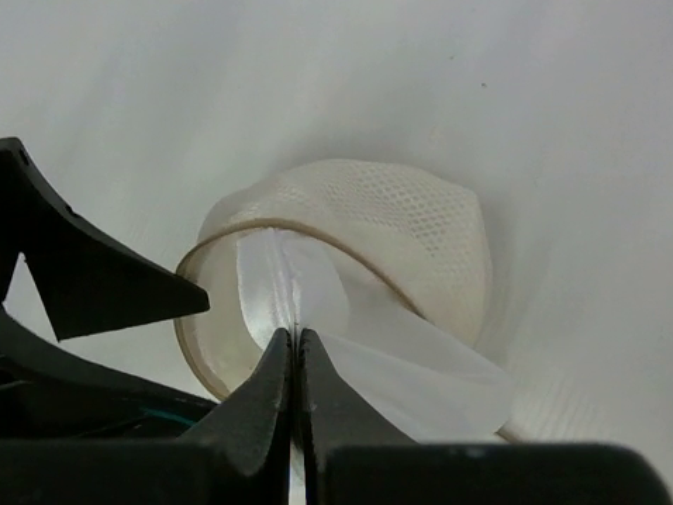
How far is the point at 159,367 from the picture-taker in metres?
0.403

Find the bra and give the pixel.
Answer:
(418, 379)

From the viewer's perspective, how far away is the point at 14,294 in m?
0.445

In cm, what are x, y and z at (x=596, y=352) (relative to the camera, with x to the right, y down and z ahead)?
(15.5, 6.0, 33.6)

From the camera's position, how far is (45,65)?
46.5 cm

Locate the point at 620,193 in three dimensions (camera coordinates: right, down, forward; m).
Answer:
(0.172, -0.036, 0.345)

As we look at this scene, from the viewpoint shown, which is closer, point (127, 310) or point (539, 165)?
point (127, 310)

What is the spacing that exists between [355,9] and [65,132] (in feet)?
0.846

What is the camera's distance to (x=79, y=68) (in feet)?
1.493

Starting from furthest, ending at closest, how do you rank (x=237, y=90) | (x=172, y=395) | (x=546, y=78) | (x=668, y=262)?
(x=237, y=90) > (x=546, y=78) > (x=668, y=262) > (x=172, y=395)

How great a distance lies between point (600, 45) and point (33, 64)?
17.66 inches

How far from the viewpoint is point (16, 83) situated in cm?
47.1

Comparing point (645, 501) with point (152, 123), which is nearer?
point (645, 501)

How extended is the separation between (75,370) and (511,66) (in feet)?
1.065

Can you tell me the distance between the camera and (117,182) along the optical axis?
1.416ft

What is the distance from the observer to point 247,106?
412 mm

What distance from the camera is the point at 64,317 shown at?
263 millimetres
